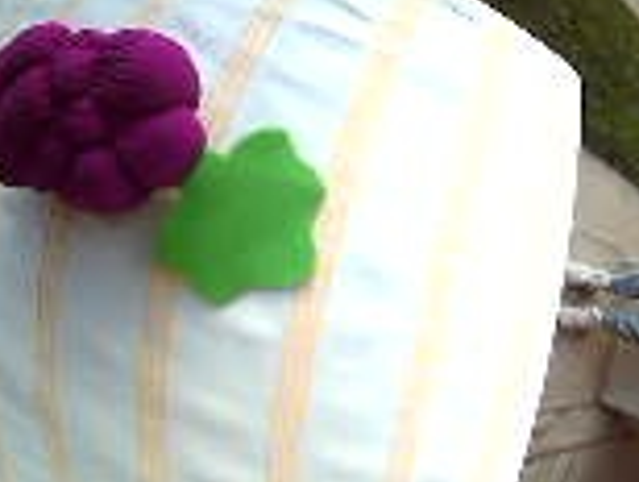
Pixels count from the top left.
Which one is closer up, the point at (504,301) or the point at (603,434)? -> the point at (504,301)
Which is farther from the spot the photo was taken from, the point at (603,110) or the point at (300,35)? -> the point at (603,110)
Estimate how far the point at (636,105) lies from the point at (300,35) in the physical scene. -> 201.7 cm
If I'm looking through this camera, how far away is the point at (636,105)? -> 101.8 cm
